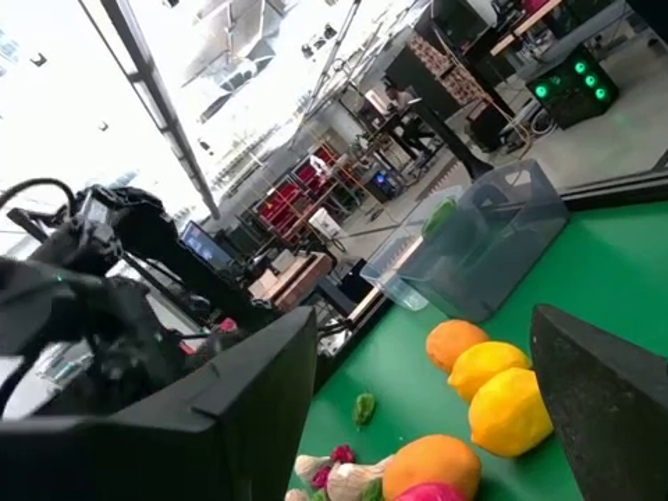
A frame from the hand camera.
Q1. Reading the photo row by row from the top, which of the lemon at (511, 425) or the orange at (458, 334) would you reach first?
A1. the orange

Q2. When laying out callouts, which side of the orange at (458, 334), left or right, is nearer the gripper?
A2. left

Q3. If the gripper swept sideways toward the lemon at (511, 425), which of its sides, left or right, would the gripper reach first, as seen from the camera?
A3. left

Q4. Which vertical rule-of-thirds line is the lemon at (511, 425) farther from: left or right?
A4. left

